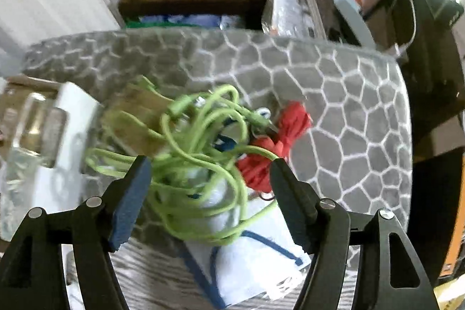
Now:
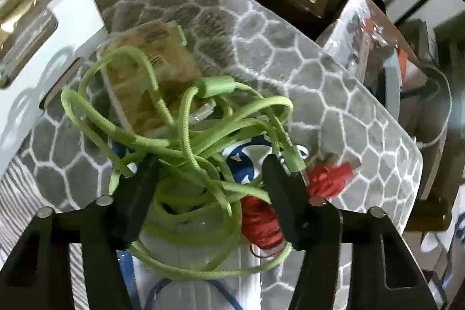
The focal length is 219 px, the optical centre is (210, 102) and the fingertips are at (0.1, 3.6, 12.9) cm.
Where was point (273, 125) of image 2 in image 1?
[231, 107]
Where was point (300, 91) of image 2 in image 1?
[245, 71]
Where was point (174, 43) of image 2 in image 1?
[145, 95]
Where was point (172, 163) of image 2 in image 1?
[179, 166]
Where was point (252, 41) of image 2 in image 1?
[194, 58]
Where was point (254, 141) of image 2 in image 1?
[225, 124]
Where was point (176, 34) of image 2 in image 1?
[144, 85]
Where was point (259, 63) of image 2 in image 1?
[206, 69]
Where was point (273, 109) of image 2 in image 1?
[224, 97]
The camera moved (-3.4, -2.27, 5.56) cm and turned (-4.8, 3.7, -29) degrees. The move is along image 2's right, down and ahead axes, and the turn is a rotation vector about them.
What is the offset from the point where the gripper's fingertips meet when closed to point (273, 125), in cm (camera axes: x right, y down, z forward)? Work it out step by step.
In image 1: (231, 107)
Lens distortion: small
Without the rotation = (231, 107) rotated by (4.8, -3.7, 29) degrees = (217, 95)
Parallax in x = 217 − 273 = -56 px
Pixels from centre = 217 − 210 = 7 px
Depth = (focal length × move right − pixels from centre × move ahead) ÷ parallax = (219 × (-3.4) − 7 × 5.56) ÷ (-56) = (-744.6 − 38.92) ÷ (-56) = -783.52 ÷ (-56) = 14.0 cm
Right of the camera = (x − centre x) × depth ÷ focal length = (273 − 210) × 14.0 ÷ 219 = 4.0 cm
Down from the camera = (y − centre y) × depth ÷ focal length = (125 − 102) × 14.0 ÷ 219 = 1.5 cm
Offset = (right, down, depth) − fingertips = (4.0, 1.5, 14.0) − (0.1, 3.6, 12.9) = (3.9, -2.1, 1.1) cm
Is that point where the fingertips would close? no
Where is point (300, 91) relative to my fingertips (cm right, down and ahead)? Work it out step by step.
In image 1: (245, 71)
Lens distortion: too large to triangulate
Depth by eye ≈ 15.9 cm
Right of the camera ≈ 7.0 cm
Down from the camera ≈ -0.8 cm
Offset = (right, down, depth) − fingertips = (7.0, -0.8, 15.9) − (0.1, 3.6, 12.9) = (6.9, -4.4, 3.0) cm
Is that point where the fingertips would close? no
